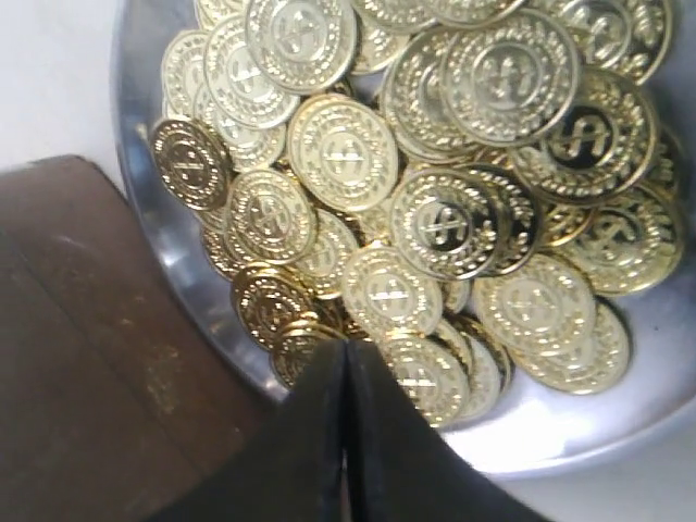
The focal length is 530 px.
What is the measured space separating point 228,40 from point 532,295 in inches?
4.68

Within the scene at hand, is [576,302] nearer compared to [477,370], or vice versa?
[576,302]

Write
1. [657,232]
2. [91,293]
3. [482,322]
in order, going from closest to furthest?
[657,232], [482,322], [91,293]

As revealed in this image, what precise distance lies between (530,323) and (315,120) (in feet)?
0.290

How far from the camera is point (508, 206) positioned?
147 millimetres

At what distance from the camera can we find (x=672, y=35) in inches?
4.80

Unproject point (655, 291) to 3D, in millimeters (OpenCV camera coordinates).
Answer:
(82, 15, 144)

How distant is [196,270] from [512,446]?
0.418 feet

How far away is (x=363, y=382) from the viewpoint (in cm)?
9.5

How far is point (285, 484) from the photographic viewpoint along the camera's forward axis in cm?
6.5

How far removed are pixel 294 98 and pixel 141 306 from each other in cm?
9.7

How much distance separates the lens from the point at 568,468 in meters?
0.160

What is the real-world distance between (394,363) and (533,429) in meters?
0.047

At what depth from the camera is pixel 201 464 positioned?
18.1 cm

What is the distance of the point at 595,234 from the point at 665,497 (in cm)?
8.9

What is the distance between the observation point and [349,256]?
6.92 inches

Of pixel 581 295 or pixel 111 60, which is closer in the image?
pixel 581 295

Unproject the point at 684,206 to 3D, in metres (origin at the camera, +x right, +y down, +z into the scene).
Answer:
(0.083, -0.008, 0.133)

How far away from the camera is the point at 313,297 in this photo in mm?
187

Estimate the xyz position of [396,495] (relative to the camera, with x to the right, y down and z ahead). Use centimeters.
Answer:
(0.6, 3.0, 6.3)

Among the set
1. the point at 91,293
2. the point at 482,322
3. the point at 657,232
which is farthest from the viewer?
the point at 91,293

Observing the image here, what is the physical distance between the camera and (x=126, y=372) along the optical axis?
0.595 feet
